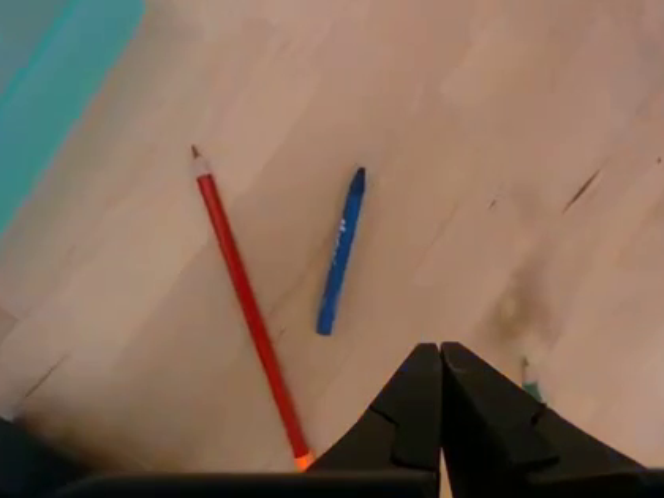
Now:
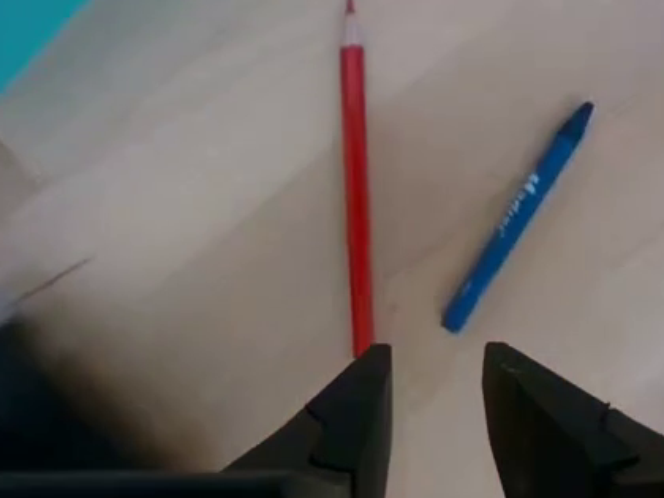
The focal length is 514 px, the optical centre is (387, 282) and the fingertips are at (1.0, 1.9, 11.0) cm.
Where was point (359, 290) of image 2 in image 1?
[255, 325]
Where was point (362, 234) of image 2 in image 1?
[247, 288]
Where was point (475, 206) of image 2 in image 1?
[313, 253]
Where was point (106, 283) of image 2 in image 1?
[80, 371]
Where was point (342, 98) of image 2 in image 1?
[207, 209]
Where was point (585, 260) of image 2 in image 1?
[397, 263]
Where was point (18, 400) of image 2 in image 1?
[32, 476]
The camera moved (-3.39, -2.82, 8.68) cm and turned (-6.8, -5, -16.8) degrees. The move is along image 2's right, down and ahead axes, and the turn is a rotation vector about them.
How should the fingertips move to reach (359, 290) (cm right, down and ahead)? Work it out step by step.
Same point in image 1: (255, 325)
Lens distortion: small
Without the rotation = (255, 325) rotated by (6.8, 5, 16.8) degrees = (303, 232)
Shift in y = 232 − 290 = -58 px
Pixels from centre = 232 − 282 = -50 px
Depth = (focal length × move down − pixels from centre × move ahead) / shift = (514 × (-2.82) − (-50) × 8.68) / (-58) = (-1449.48 − (-434)) / (-58) = -1015.48 / (-58) = 17.5 cm
Right of the camera = (x − centre x) × depth / focal length = (359 − 387) × 17.5 / 514 = -1.0 cm
Down from the camera = (y − centre y) × depth / focal length = (290 − 282) × 17.5 / 514 = 0.3 cm
Offset = (right, down, depth) − fingertips = (-1.0, 0.3, 17.5) − (1.0, 1.9, 11.0) = (-2.0, -1.6, 6.5) cm
Between the fingers? no
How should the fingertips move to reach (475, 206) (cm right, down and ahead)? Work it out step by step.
Same point in image 1: (313, 253)
Lens distortion: small
Without the rotation = (313, 253) rotated by (6.8, 5, 16.8) degrees = (377, 179)
Shift in x = 377 − 475 = -98 px
Pixels from centre = 377 − 387 = -10 px
Depth = (focal length × move right − pixels from centre × move ahead) / shift = (514 × (-3.39) − (-10) × 8.68) / (-98) = (-1742.46 − (-86.8)) / (-98) = -1655.66 / (-98) = 16.9 cm
Right of the camera = (x − centre x) × depth / focal length = (475 − 387) × 16.9 / 514 = 2.9 cm
Down from the camera = (y − centre y) × depth / focal length = (206 − 282) × 16.9 / 514 = -2.5 cm
Offset = (right, down, depth) − fingertips = (2.9, -2.5, 16.9) − (1.0, 1.9, 11.0) = (1.9, -4.4, 5.9) cm
Between the fingers? no
